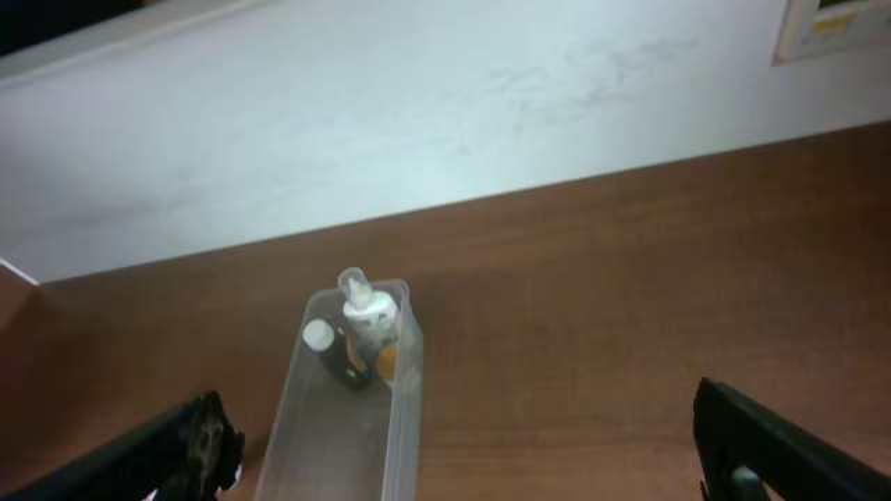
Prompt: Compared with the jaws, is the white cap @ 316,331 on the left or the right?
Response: left

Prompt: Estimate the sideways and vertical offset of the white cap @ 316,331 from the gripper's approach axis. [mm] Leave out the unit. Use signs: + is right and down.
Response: (-142, 223)

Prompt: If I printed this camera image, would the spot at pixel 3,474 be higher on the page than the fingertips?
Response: no

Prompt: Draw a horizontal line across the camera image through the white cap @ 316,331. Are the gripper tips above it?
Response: no

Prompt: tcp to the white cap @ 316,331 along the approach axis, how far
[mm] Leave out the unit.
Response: 348

